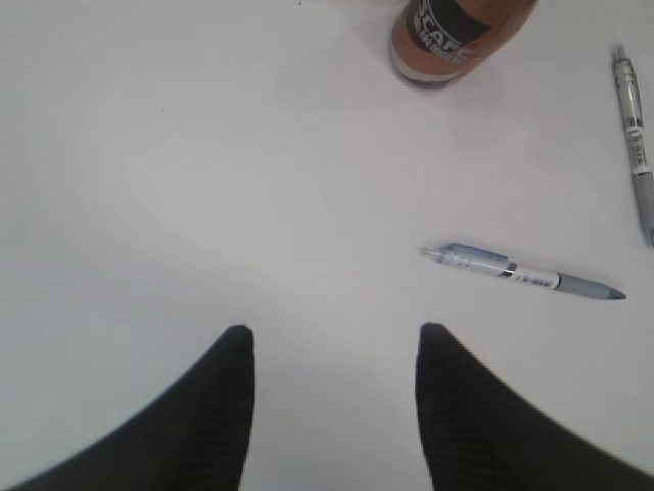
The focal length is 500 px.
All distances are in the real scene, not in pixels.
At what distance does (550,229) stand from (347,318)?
14.9 centimetres

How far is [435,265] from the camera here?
0.317 m

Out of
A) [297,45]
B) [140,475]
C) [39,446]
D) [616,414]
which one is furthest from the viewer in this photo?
[616,414]

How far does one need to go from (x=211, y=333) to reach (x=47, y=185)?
0.392 ft

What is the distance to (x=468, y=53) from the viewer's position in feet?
0.875

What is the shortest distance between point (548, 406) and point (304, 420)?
159 mm

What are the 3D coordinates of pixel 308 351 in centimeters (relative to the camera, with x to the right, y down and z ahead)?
(-1.1, 7.2, 29.6)

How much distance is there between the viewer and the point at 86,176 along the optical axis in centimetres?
27.8

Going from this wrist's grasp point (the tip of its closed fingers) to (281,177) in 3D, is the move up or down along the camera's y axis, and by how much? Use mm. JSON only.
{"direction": "up", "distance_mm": 63}

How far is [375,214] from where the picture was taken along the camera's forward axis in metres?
0.311

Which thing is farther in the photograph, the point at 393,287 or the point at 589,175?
the point at 589,175

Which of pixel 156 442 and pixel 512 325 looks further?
pixel 512 325

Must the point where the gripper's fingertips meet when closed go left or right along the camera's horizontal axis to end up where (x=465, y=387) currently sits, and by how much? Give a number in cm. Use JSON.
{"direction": "right", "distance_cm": 2.2}

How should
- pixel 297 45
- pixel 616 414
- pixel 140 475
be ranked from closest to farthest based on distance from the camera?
pixel 140 475 < pixel 297 45 < pixel 616 414

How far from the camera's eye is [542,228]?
33.4cm

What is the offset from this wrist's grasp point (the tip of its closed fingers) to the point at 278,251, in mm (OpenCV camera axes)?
(-31, -19, 176)

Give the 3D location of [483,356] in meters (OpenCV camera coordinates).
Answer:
(0.099, 0.080, 0.319)

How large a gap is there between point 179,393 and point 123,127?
0.232 meters

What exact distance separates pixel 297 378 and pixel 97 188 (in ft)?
0.510

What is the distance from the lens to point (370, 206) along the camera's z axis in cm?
31.1

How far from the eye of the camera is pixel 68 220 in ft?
0.902

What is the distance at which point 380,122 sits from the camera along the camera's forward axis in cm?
31.6

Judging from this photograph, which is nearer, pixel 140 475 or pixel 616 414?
pixel 140 475

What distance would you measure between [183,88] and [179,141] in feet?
0.103

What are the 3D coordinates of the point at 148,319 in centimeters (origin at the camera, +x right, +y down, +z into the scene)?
(-9.9, 5.0, 27.9)

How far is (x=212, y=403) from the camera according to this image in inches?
3.31

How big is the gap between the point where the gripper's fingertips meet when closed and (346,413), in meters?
0.194
